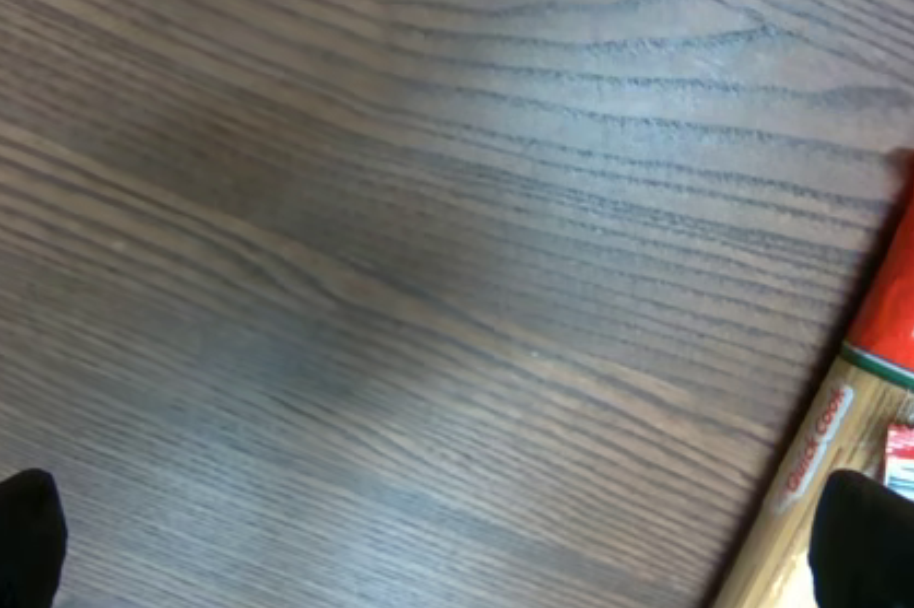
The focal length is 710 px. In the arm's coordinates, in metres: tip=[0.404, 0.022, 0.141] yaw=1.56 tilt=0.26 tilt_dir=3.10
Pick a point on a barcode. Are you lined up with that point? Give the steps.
Barcode: pixel (912, 475)
Where the gripper would land: (421, 275)
Gap right in the image ≈ 0.149 m
Gap up in the image ≈ -0.052 m
Image right, in the arm's axes = (cos(yaw), sin(yaw)) = (cos(1.56), sin(1.56)) = (0.011, 1.000)
Image up, in the arm's axes = (-sin(yaw), cos(yaw)) = (-1.000, 0.011)
Move = gap right × image right + gap up × image up = 0.149 × (0.011, 1.000) + (-0.052) × (-1.000, 0.011) = (0.054, 0.148) m
Target = tip + move = (0.404, 0.022) + (0.054, 0.148) = (0.458, 0.170) m
Distance to move = √(0.054² + 0.148²) = 0.158 m
Lined up (within 0.02 m)? 0.158 ≥ 0.02, so no
